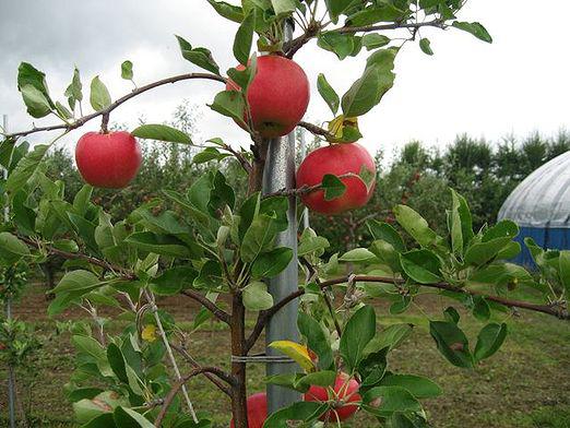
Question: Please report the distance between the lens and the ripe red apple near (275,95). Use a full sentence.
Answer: From the viewpoint of this photo, the ripe red apple near (275,95) is 37.4 inches away.

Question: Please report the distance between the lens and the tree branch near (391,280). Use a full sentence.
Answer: From the viewpoint of this photo, the tree branch near (391,280) is 37.2 inches away.

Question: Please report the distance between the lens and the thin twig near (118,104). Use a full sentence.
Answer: From the viewpoint of this photo, the thin twig near (118,104) is 40.2 inches away.

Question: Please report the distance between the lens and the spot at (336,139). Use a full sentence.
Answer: From the viewpoint of this photo, the spot at (336,139) is 40.0 inches away.

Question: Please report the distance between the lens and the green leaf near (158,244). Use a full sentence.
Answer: From the viewpoint of this photo, the green leaf near (158,244) is 36.8 inches away.

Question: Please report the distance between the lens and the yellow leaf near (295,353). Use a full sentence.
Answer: From the viewpoint of this photo, the yellow leaf near (295,353) is 34.5 inches away.

